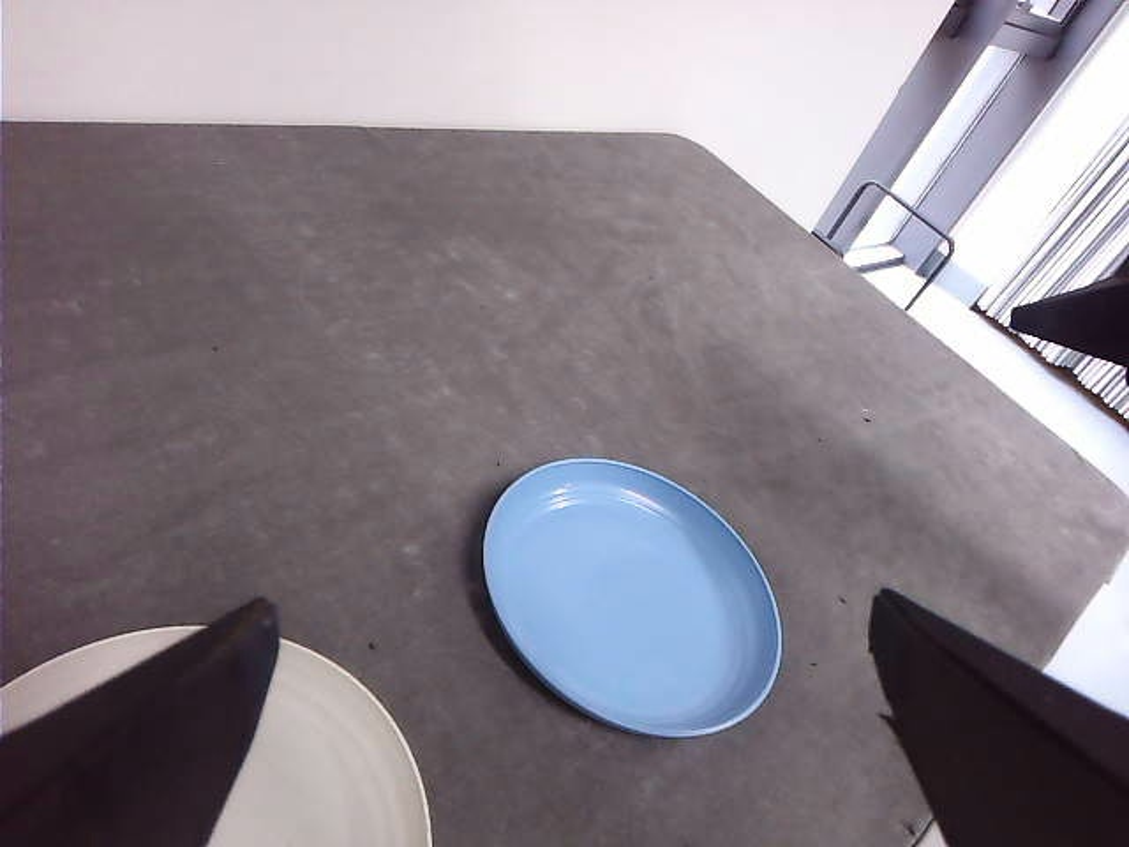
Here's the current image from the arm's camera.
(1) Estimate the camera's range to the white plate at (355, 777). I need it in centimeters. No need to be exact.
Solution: 37 cm
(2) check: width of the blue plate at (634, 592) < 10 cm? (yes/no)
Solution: No
